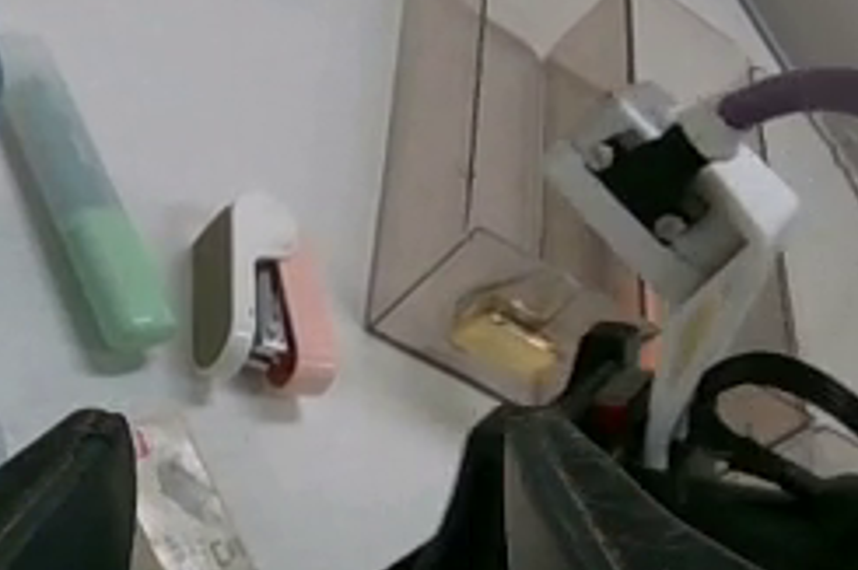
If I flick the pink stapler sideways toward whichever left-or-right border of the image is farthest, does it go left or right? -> right
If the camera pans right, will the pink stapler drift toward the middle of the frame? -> no
